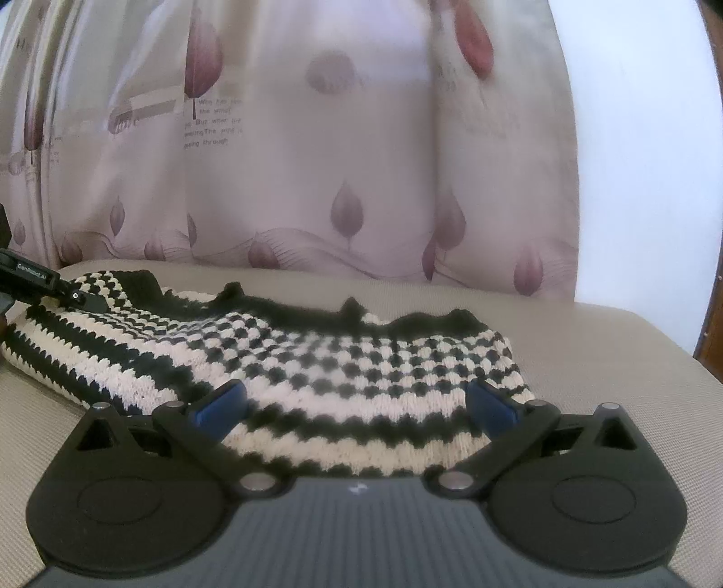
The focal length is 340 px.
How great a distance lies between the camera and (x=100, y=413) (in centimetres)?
6.1

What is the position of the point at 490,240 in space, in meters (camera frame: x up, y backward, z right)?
(0.094, -0.471, 0.192)

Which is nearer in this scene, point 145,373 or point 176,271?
point 145,373

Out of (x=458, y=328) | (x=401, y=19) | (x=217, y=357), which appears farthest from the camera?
(x=401, y=19)

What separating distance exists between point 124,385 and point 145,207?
1.767 feet

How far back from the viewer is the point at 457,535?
4.4 cm

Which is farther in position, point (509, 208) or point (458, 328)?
point (509, 208)

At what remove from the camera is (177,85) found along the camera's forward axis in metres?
0.452

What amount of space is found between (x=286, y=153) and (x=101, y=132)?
1.488 ft

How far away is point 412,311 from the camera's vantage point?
0.414 metres

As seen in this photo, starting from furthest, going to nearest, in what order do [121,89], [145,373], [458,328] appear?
1. [121,89]
2. [458,328]
3. [145,373]

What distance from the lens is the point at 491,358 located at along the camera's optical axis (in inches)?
9.25

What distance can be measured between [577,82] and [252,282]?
0.607 metres

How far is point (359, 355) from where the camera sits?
0.240m

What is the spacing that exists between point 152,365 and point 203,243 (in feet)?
1.374

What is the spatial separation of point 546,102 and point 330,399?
1.636 ft

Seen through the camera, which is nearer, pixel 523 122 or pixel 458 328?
pixel 458 328

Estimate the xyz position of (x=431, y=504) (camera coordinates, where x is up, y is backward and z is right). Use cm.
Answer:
(-3.5, -5.1, 1.2)

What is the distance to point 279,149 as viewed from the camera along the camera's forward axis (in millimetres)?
474

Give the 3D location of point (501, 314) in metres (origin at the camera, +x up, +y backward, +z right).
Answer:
(-0.013, -0.424, 0.186)

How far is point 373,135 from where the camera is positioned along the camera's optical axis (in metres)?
0.456

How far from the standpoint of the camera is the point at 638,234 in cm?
43.7

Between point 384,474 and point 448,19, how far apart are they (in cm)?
50.6
